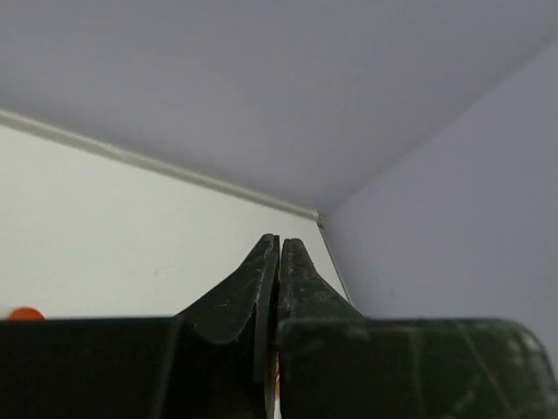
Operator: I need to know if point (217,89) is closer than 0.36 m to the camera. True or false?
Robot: false
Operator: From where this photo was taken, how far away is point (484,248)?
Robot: 0.795 m
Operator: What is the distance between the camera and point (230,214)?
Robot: 0.801 m
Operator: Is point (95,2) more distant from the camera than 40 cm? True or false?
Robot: true
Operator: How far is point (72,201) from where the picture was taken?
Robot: 0.572 m
